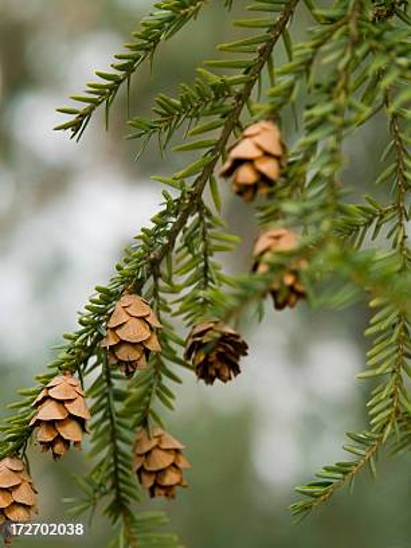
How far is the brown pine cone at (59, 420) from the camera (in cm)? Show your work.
Edges: (59, 374), (59, 458)
True size ~ 2.2 cm
Size in the image = 458 - 374 = 84 px
Focal length ~ 2140 px
Depth = focal length * true size / size in the image = 2140 * 2.2 / 84 = 56.0 cm
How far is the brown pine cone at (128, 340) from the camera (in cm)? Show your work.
Edges: (131, 293), (131, 375)
True size ~ 2.1 cm
Size in the image = 375 - 293 = 82 px
Depth = focal length * true size / size in the image = 2140 * 2.1 / 82 = 54.8 cm
